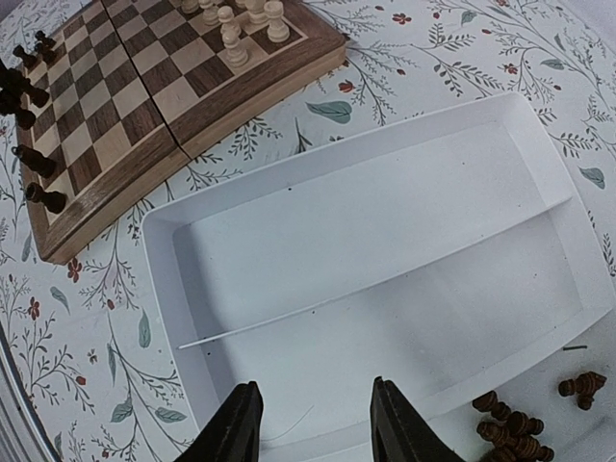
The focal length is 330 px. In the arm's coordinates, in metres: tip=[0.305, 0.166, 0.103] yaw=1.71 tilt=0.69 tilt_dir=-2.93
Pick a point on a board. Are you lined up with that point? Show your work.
Board: pixel (144, 87)
Going straight down, the gripper lands at: (323, 356)
Error right in the image ≈ -0.131 m
Error up in the image ≈ 0.192 m
Image right, in the arm's axes = (cos(yaw), sin(yaw)) = (cos(1.71), sin(1.71)) = (-0.139, 0.990)
Image up, in the arm's axes = (-sin(yaw), cos(yaw)) = (-0.990, -0.139)
Move = error right · image right + error up · image up = -0.131 · (-0.139, 0.990) + 0.192 · (-0.990, -0.139) = (-0.172, -0.156) m
New position = tip + move = (0.305, 0.166) + (-0.172, -0.156) = (0.133, 0.010) m
Length of the move = √((-0.172)² + (-0.156)²) = 0.232 m
Lined up (within 0.02 m)? 0.232 ≥ 0.02, so no
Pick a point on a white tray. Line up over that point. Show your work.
White tray: pixel (420, 252)
Going straight down, the gripper lands at: (323, 356)
Error right in the image ≈ 0.062 m
Error up in the image ≈ 0.061 m
Image right, in the arm's axes = (cos(yaw), sin(yaw)) = (cos(1.71), sin(1.71)) = (-0.139, 0.990)
Image up, in the arm's axes = (-sin(yaw), cos(yaw)) = (-0.990, -0.139)
Move = error right · image right + error up · image up = 0.062 · (-0.139, 0.990) + 0.061 · (-0.990, -0.139) = (-0.069, 0.053) m
New position = tip + move = (0.305, 0.166) + (-0.069, 0.053) = (0.236, 0.219) m
Length of the move = √((-0.069)² + 0.053²) = 0.087 m
Already lined up (within 0.02 m)? 0.087 ≥ 0.02, so no
